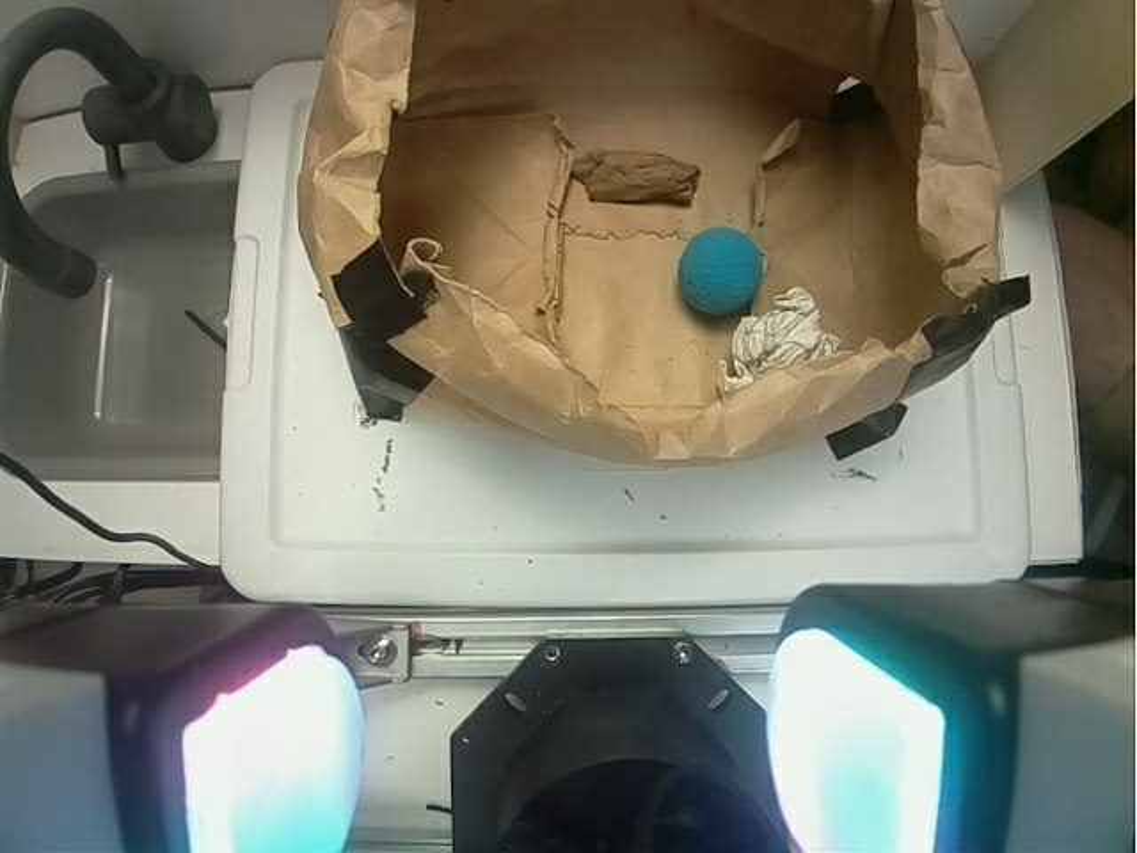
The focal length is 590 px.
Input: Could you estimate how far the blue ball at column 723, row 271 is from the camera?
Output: 26.2 centimetres
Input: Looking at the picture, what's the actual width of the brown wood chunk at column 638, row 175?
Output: 2.4 centimetres
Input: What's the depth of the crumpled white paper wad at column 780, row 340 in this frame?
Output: 25.5 centimetres
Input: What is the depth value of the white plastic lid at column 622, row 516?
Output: 28.0 centimetres
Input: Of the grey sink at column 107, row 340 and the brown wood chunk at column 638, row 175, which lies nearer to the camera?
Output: The brown wood chunk
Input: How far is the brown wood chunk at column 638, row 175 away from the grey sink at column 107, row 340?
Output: 35.3 centimetres
